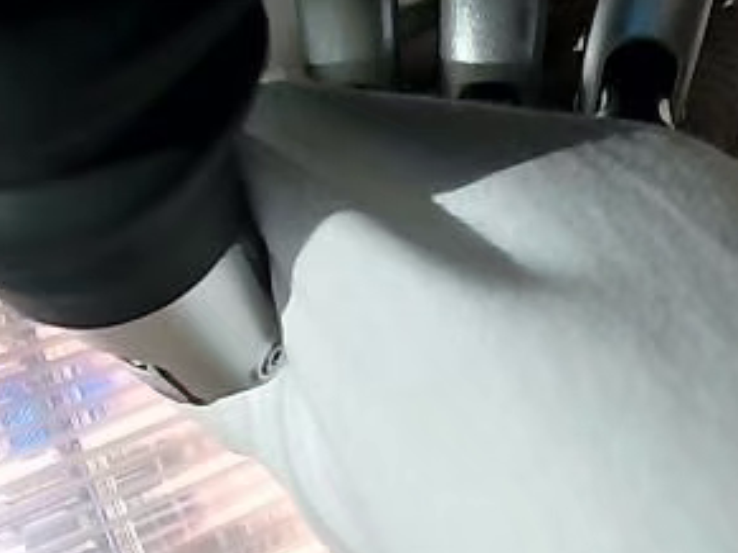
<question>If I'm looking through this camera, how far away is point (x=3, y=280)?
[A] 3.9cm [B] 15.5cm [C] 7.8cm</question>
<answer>C</answer>
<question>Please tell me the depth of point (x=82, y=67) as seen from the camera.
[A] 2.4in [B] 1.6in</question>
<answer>A</answer>
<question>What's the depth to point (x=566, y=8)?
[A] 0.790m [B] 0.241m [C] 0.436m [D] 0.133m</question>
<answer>D</answer>
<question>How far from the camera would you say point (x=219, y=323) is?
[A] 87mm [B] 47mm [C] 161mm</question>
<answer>A</answer>
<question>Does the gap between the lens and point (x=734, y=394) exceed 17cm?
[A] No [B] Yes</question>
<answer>A</answer>
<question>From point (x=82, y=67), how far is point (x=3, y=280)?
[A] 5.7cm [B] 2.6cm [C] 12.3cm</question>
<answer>B</answer>
